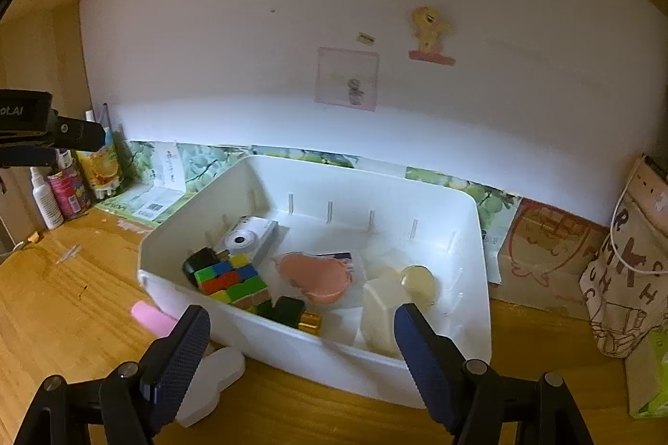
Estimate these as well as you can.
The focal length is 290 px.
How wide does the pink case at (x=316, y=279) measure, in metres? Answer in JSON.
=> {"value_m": 0.063}
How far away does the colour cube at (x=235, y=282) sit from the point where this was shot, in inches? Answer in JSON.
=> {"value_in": 10.1}
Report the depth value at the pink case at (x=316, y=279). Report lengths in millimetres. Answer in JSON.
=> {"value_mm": 268}
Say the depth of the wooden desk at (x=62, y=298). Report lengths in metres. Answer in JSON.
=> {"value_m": 0.294}
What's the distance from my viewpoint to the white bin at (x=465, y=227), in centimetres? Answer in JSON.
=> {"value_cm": 30.3}
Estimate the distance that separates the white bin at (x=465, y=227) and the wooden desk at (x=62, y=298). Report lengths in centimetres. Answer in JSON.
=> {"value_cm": 53.1}
